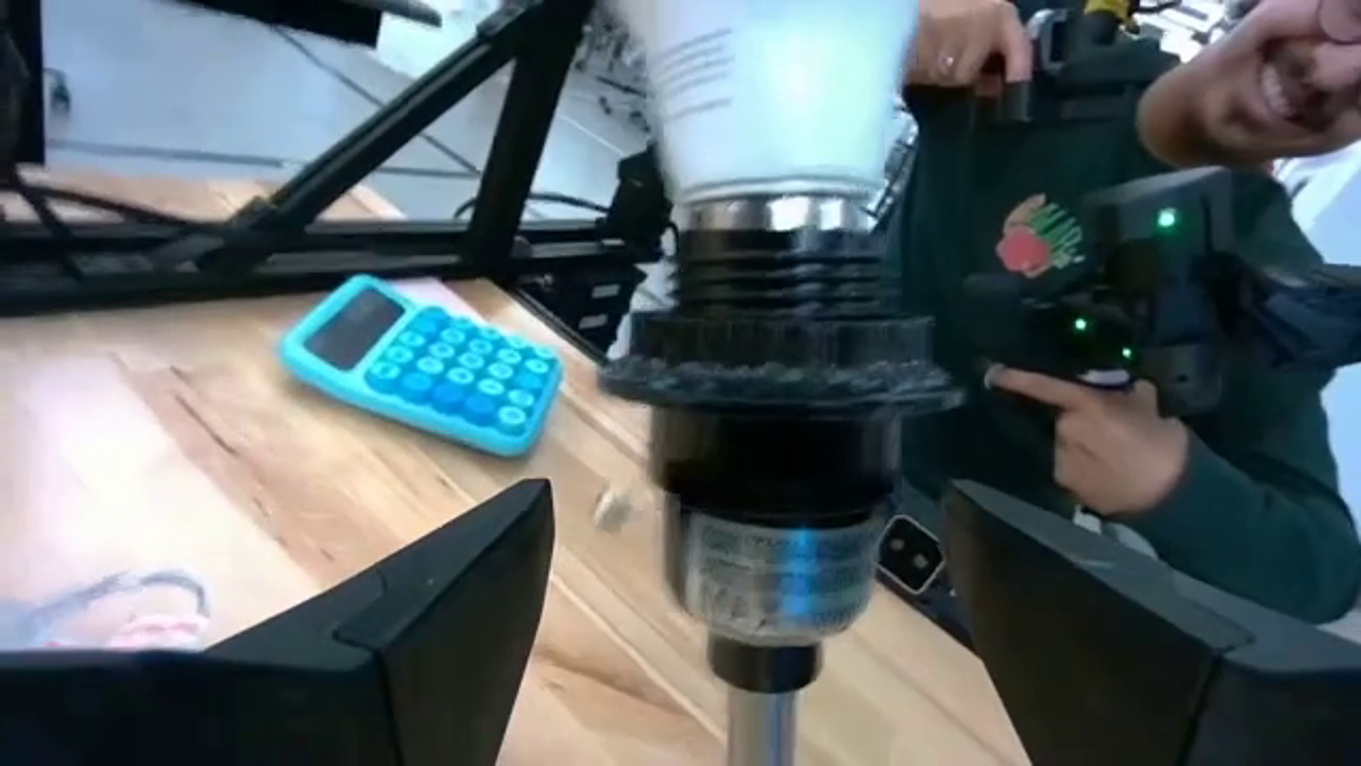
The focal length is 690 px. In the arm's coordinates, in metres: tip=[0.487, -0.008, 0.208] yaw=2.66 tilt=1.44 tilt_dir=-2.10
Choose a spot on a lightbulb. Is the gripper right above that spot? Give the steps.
Lightbulb: at (773, 71)
Where the gripper would land: (750, 509)
Error right in the picture ~ -0.020 m, ignoring height (the point only appears right of the landing spot because of the viewpoint)
Error up in the picture ~ 0.012 m
Picture right, in the arm's axes = (cos(yaw), sin(yaw)) = (cos(2.66), sin(2.66)) = (-0.886, 0.463)
Picture up, in the arm's axes = (-sin(yaw), cos(yaw)) = (-0.463, -0.886)
Move = error right * picture right + error up * picture up = -0.020 * (-0.886, 0.463) + 0.012 * (-0.463, -0.886) = (0.012, -0.020) m
Goal = tip + move = (0.487, -0.008) + (0.012, -0.020) = (0.499, -0.028) m
Distance to move = sqrt(0.012**2 + (-0.020)**2) = 0.023 m
Lined up (within 0.02 m)? 0.023 >= 0.02, so no
